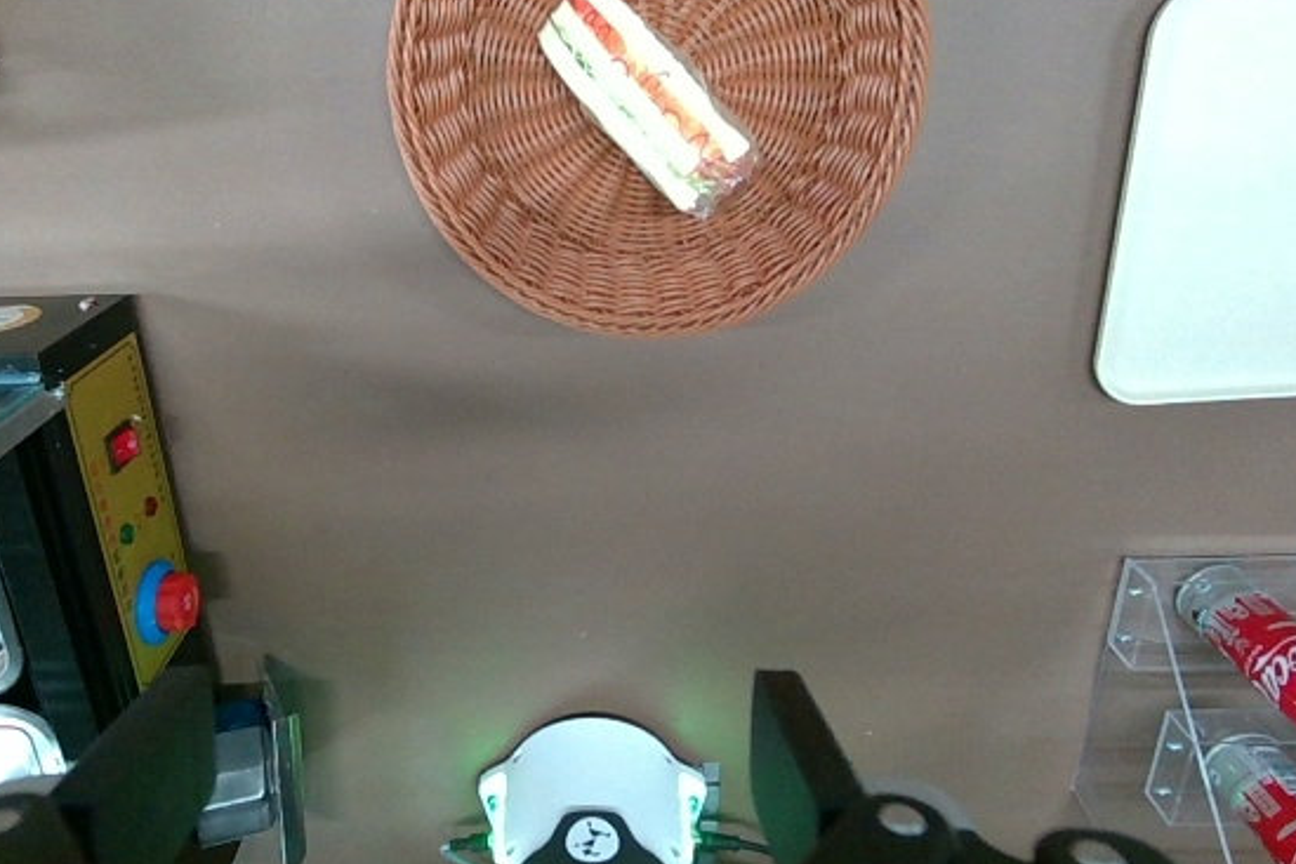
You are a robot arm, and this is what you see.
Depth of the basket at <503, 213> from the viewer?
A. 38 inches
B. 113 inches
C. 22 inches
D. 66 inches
C. 22 inches
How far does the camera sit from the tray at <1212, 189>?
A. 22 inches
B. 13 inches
A. 22 inches
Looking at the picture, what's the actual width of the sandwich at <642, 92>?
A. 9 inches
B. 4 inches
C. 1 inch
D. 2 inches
D. 2 inches
